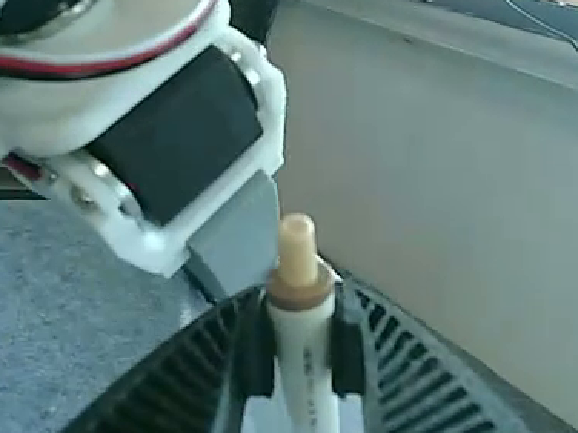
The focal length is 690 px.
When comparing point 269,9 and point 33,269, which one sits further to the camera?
point 269,9

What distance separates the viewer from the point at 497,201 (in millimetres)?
565

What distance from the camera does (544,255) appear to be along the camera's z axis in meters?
0.532

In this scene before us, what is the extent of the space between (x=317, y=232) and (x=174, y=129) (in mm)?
625

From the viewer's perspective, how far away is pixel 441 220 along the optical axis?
608 mm

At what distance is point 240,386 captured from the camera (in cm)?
11.1

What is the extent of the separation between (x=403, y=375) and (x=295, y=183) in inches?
26.03

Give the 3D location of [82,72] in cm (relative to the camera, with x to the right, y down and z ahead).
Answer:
(-3.6, -2.5, 12.4)

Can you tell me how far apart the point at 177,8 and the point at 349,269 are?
57.9cm

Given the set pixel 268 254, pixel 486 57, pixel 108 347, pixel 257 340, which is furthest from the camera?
pixel 486 57

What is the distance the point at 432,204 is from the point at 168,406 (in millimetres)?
540

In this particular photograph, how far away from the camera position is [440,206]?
61.0cm

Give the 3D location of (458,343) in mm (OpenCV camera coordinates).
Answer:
(146, 109, 595)

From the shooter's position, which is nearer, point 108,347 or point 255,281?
point 255,281

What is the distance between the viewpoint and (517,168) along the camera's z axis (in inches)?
21.61

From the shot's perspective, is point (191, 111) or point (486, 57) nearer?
point (191, 111)

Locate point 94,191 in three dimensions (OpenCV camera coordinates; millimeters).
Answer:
(-35, -5, 129)

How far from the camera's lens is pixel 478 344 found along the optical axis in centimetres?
58.0

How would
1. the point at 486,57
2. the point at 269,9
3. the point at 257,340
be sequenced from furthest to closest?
the point at 269,9, the point at 486,57, the point at 257,340

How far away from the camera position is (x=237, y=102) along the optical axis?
0.142m

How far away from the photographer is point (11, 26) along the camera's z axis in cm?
12.7

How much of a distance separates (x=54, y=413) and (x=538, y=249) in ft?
1.182

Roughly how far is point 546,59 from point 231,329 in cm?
45.4
